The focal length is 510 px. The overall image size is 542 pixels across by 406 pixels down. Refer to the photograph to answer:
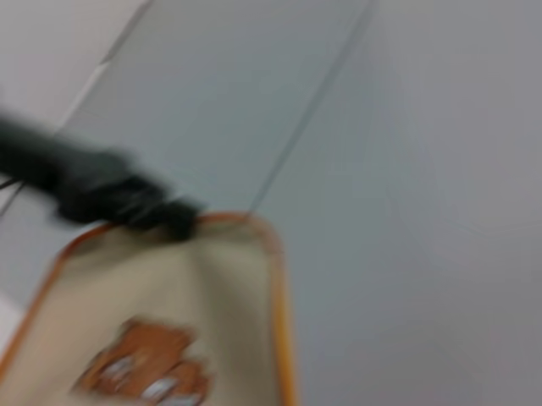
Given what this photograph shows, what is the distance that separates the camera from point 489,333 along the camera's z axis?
1.865 feet

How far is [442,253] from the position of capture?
609 millimetres

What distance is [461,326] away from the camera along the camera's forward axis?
1.896ft

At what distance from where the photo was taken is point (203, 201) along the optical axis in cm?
71.9

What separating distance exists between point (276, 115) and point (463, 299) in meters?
0.354

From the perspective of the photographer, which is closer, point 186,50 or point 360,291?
point 360,291

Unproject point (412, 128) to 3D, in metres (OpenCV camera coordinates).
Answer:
(0.178, -0.098, 0.672)

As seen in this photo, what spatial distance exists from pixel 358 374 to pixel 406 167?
0.260 m

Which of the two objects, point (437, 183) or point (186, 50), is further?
point (186, 50)

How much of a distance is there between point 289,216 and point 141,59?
0.407m

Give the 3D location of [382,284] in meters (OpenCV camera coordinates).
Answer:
(0.127, 0.097, 0.617)

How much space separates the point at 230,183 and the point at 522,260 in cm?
37.9

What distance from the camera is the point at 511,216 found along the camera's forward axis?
60.3 cm

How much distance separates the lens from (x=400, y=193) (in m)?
0.648

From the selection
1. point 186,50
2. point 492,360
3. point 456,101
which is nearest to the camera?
point 492,360

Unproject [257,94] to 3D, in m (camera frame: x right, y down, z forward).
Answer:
(-0.028, -0.164, 0.765)

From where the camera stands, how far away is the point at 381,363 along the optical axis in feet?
1.928

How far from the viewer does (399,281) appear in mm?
613

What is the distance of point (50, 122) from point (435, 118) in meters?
0.615

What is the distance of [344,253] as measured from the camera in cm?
64.0

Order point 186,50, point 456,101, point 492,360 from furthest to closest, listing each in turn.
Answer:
1. point 186,50
2. point 456,101
3. point 492,360

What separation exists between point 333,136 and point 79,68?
18.33 inches

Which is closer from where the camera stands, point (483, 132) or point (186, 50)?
point (483, 132)
